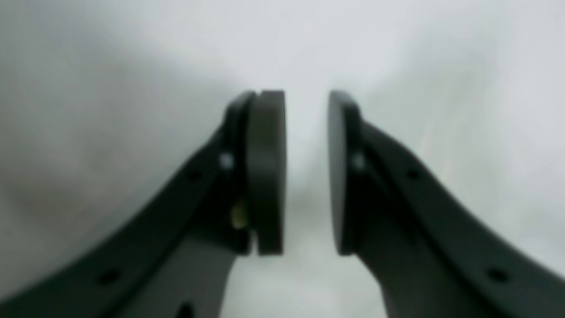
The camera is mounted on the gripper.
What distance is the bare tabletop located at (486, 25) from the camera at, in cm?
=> Its depth is about 19.5 cm.
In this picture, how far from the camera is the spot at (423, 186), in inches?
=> 3.0 in or so.
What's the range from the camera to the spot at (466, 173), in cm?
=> Roughly 18.3 cm from the viewpoint.
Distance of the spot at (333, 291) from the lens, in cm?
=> Somewhere near 18.5 cm.
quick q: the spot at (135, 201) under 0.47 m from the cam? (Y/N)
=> Y
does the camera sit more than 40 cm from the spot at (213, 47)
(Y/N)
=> N
